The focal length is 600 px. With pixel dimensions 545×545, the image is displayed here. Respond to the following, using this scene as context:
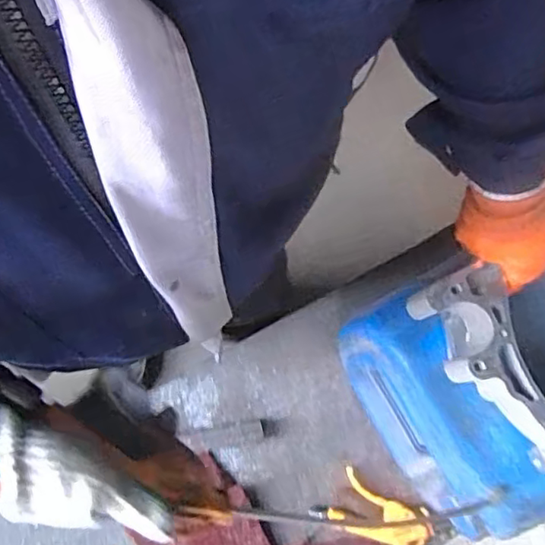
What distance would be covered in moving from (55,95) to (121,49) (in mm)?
41

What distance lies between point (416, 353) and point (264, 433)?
0.938 feet

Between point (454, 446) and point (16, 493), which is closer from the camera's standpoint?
point (16, 493)

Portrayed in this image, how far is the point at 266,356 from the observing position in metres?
0.914

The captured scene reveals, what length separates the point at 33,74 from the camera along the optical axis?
182 millimetres

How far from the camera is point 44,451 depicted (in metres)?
0.334

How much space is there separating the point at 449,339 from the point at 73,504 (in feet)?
1.537

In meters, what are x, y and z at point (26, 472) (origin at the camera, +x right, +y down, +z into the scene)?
(-0.140, 0.113, 0.327)

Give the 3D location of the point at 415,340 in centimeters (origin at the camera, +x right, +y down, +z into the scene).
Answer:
(15.5, 7.6, 70.7)

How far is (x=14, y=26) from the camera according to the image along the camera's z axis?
17.0cm

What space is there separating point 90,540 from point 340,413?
397mm

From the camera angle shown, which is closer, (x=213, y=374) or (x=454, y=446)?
(x=454, y=446)

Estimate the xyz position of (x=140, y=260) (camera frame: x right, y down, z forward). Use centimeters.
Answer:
(-5.6, -0.5, 24.6)

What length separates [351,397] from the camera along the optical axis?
36.12 inches

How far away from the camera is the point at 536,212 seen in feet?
1.728

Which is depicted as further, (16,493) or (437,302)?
(437,302)

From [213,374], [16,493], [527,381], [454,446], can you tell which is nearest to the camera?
[16,493]

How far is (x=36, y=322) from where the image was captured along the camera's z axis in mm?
260

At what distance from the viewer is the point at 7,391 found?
37.0cm

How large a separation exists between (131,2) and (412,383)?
0.607m

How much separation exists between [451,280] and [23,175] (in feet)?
1.493

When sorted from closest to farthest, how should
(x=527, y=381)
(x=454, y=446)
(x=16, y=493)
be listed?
(x=16, y=493)
(x=527, y=381)
(x=454, y=446)

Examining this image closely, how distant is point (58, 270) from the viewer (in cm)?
23.7
